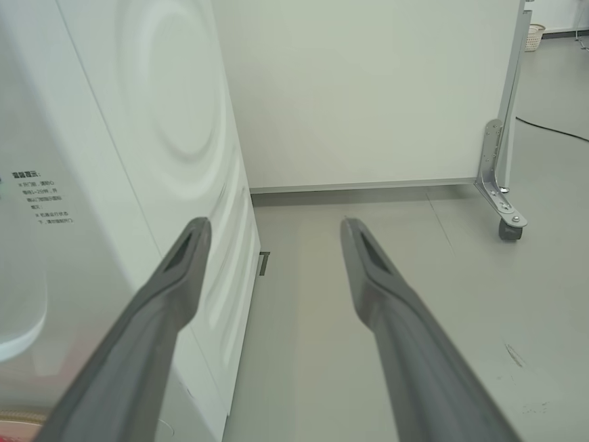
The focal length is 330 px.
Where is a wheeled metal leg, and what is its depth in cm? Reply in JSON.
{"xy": [514, 222], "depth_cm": 74.3}
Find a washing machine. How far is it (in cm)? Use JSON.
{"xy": [35, 151], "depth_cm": 22.0}
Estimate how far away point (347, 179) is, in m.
0.912
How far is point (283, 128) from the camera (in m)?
0.852
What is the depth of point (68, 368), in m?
0.387
